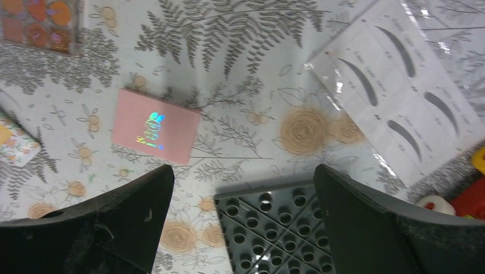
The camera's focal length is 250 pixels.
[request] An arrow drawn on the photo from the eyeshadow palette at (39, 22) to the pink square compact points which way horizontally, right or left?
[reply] Right
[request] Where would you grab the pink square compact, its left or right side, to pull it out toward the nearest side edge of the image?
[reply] Left
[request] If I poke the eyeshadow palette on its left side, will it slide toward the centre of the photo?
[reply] Yes
